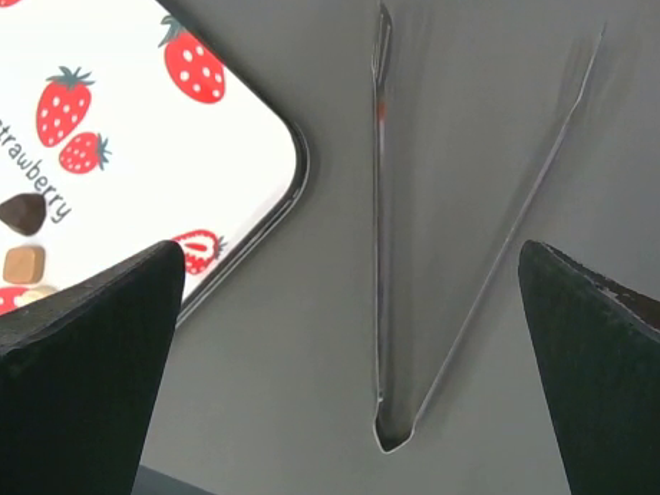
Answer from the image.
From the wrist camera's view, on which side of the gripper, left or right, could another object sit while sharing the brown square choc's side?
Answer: Left.
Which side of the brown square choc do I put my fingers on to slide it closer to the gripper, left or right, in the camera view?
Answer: Left.
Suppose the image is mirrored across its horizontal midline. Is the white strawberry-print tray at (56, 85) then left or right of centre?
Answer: Left.
